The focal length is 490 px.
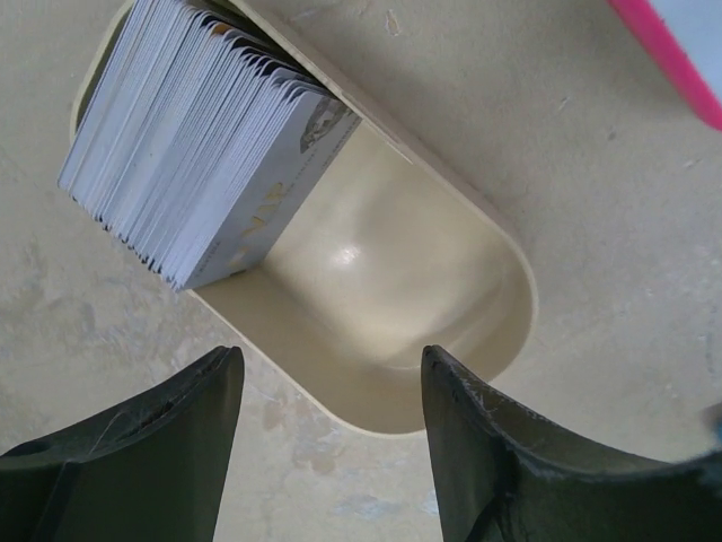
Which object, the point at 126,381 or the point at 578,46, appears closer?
the point at 578,46

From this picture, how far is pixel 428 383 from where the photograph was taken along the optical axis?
133 mm

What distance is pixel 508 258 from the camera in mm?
204

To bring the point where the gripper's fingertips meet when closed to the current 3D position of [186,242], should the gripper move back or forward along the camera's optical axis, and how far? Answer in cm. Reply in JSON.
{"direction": "forward", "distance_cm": 2.5}

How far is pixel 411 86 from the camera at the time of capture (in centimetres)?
19.3

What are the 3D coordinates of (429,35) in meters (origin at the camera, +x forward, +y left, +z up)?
(0.186, -0.026, 0.090)

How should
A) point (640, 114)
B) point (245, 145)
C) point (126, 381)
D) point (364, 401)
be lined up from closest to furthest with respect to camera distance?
point (245, 145) → point (640, 114) → point (364, 401) → point (126, 381)

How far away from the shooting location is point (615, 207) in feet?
0.619

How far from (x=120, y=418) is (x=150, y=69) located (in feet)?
0.395

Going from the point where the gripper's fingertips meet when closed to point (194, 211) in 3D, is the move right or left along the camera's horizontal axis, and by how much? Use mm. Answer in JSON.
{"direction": "left", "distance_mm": 49}

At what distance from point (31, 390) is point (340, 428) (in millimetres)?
203

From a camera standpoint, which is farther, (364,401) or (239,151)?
(364,401)

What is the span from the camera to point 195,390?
0.102 meters

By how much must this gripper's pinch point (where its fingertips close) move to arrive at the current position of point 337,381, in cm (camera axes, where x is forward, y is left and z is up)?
(7.1, 0.1, -2.3)

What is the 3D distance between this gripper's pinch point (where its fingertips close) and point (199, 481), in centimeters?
5.5

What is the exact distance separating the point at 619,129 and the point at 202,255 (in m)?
0.160

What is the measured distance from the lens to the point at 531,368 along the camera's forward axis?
8.53 inches

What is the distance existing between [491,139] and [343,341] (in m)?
0.114

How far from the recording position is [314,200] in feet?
0.712

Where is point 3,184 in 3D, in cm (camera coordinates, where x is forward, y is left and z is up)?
(25.7, 19.2, 4.6)

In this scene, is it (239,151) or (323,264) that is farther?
(323,264)

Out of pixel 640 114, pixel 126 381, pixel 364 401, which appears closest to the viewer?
pixel 640 114

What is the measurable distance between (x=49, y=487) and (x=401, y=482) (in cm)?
22.5

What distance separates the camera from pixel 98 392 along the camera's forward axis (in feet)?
0.939

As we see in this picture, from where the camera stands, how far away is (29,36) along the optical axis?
22.7cm

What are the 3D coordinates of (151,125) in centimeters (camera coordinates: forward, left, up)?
(16.4, 7.1, 4.9)

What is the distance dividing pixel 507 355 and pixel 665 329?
0.067 meters
